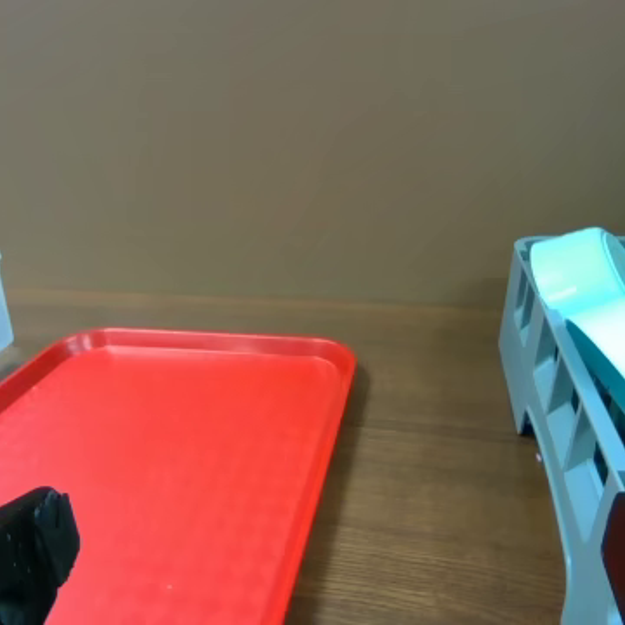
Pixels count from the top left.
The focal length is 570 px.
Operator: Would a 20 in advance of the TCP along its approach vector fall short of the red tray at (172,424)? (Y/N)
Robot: N.
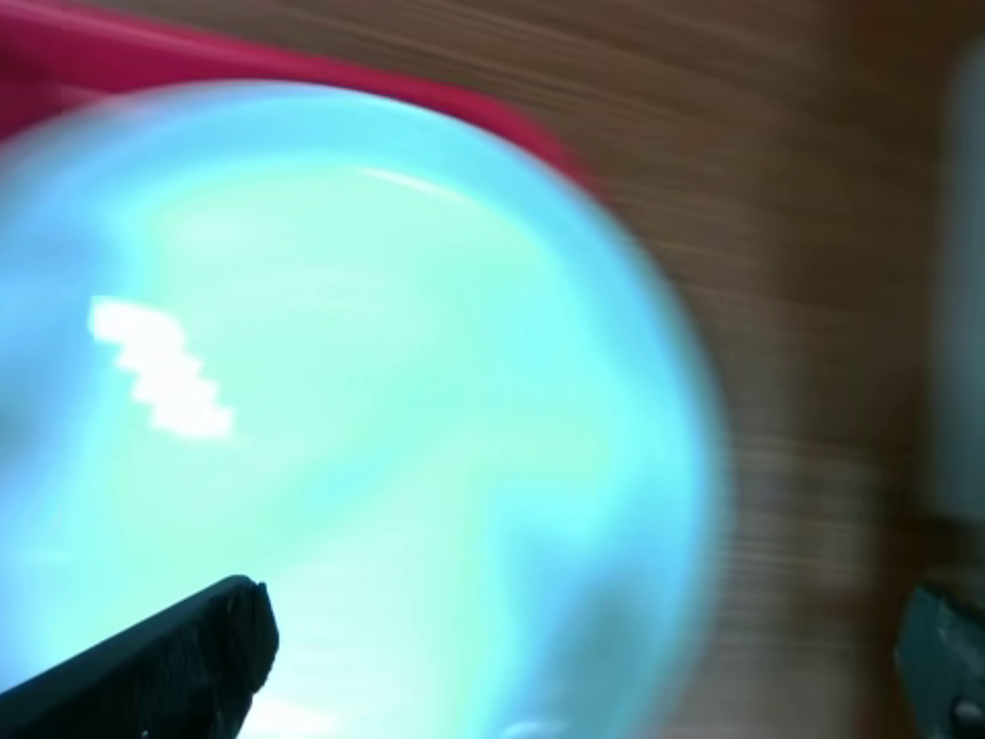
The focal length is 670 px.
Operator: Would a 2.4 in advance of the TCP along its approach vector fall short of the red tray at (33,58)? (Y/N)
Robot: Y.
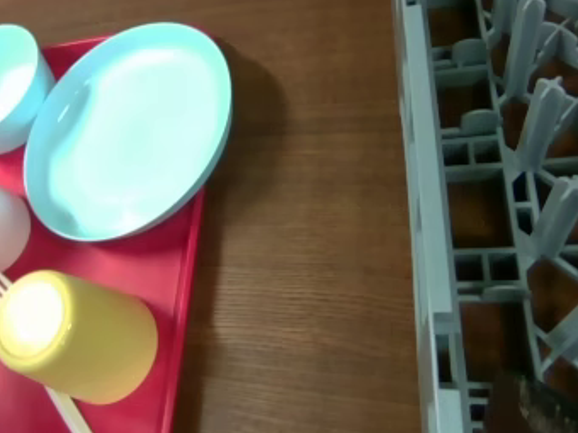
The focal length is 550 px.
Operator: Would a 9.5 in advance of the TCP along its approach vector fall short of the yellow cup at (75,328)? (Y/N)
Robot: N.
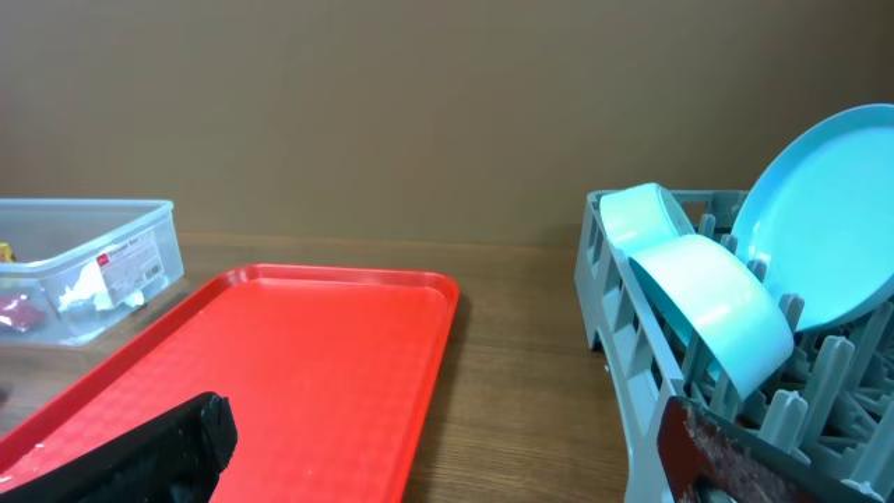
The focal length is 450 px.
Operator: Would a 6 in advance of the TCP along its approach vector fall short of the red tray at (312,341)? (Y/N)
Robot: Y.
